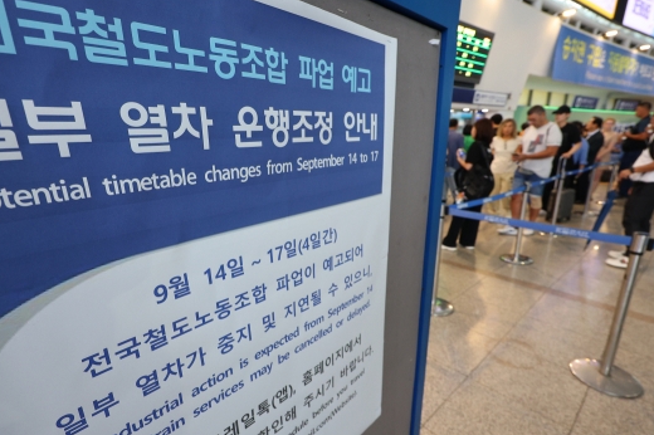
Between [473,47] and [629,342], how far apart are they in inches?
198

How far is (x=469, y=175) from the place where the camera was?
13.5 ft

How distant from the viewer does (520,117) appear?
1131 cm

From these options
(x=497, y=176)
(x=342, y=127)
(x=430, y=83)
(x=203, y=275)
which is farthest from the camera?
(x=497, y=176)

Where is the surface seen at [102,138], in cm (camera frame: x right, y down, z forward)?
(-28, -10, 42)

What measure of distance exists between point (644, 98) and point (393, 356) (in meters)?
21.0

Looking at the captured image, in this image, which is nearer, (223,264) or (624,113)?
(223,264)

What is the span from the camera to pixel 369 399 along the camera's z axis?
1.00m

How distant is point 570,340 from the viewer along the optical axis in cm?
260

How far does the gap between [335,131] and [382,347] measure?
641 mm

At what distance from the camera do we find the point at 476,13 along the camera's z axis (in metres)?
6.10

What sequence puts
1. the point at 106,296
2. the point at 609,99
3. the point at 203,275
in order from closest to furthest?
1. the point at 106,296
2. the point at 203,275
3. the point at 609,99

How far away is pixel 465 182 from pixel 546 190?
2.94 metres

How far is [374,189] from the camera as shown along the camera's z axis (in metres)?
0.84

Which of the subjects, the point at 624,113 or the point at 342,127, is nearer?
the point at 342,127

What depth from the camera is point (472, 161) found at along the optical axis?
411 centimetres

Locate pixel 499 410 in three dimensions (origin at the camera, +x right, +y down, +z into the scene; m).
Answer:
(0.95, 1.07, 1.94)

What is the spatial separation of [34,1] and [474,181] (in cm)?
424

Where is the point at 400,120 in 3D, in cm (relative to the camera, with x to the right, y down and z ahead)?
(18, -24, 88)

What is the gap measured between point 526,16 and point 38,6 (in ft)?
28.8

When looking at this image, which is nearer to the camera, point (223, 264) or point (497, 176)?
point (223, 264)

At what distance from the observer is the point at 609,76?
10.4 meters

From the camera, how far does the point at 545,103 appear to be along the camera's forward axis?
40.5 feet
